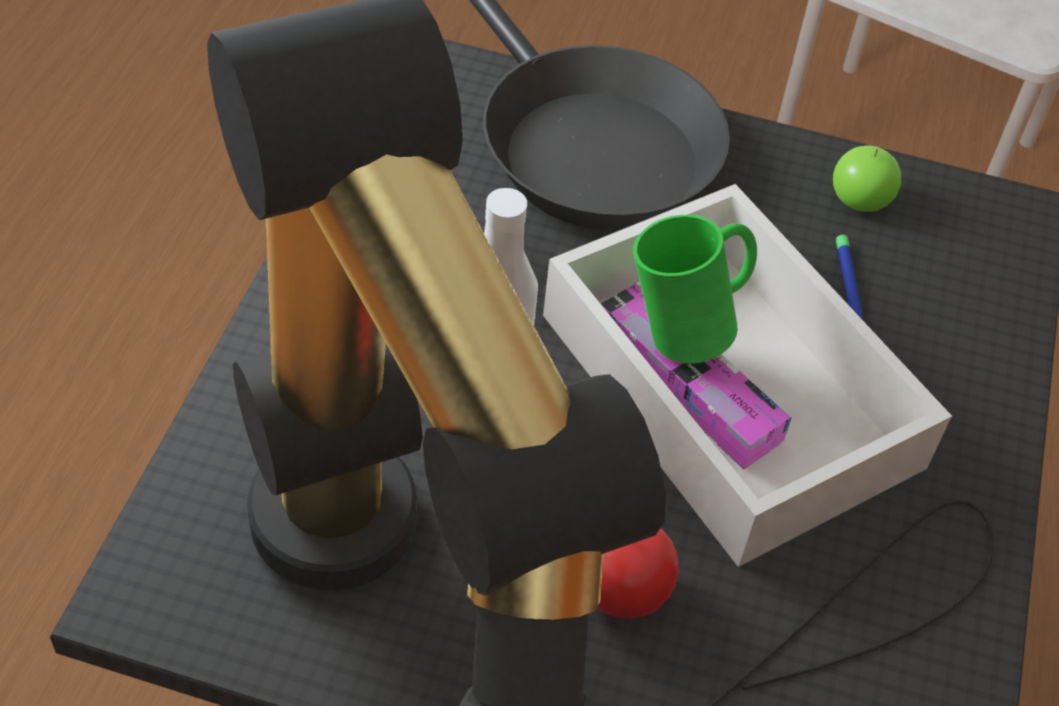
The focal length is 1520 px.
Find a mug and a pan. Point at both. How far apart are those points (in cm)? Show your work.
Mug: pixel (693, 296), depth: about 122.6 cm
Pan: pixel (601, 130), depth: about 152.6 cm
Gap across the image: about 18.8 cm
Depth gap = 152.6 - 122.6 = 30.0 cm
Total distance = sqrt(gap across the image^2 + depth gap^2) = sqrt(18.8^2 + 30.0^2) = 35.4 cm
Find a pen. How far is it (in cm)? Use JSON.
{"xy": [849, 275], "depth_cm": 141.3}
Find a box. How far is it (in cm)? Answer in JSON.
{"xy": [706, 388], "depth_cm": 128.1}
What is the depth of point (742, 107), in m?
2.992
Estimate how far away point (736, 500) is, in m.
1.177
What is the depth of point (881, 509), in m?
1.262
